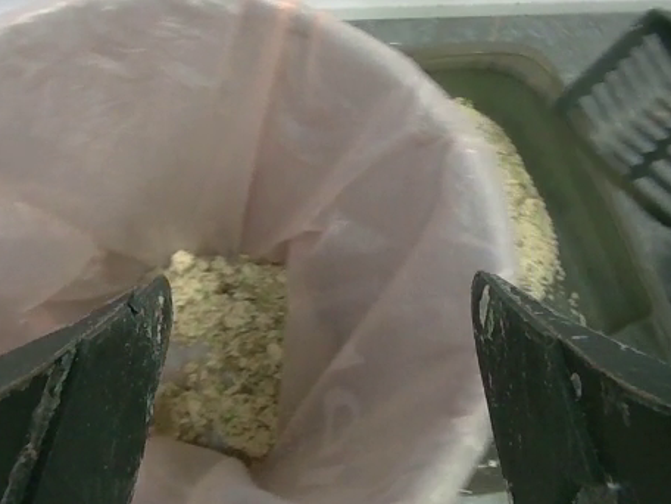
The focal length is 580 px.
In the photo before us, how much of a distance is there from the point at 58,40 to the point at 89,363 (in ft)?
0.633

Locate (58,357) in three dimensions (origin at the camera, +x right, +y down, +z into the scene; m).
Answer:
(-0.045, 0.017, 0.093)

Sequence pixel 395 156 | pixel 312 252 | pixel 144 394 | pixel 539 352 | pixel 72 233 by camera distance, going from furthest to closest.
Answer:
pixel 312 252 → pixel 72 233 → pixel 395 156 → pixel 144 394 → pixel 539 352

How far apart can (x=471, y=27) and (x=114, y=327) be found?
64.3 centimetres

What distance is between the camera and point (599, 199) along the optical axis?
0.496 metres

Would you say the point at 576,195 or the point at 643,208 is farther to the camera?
the point at 576,195

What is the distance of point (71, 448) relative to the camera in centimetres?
9.4

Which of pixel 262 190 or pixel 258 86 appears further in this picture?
pixel 262 190

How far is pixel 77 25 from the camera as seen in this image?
238mm

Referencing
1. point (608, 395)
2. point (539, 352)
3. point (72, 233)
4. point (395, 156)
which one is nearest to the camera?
point (608, 395)

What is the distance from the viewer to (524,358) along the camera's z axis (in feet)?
0.361

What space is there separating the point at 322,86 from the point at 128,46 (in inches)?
3.56

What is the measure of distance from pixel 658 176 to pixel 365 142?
7.26 inches

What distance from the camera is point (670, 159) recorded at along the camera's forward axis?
0.334 m

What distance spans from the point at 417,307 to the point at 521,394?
12.5 centimetres

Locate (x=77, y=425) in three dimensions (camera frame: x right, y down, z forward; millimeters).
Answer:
(-42, 28, 96)

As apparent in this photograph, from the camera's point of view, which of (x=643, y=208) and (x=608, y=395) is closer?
(x=608, y=395)

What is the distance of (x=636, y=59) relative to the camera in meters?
0.339

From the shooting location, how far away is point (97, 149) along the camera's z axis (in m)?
0.302

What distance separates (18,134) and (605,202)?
1.446 feet

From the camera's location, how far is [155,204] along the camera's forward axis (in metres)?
0.361

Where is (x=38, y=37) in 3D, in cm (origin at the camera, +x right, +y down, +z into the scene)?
(-12.4, -9.0, 23.4)

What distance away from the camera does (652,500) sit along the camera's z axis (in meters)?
0.068
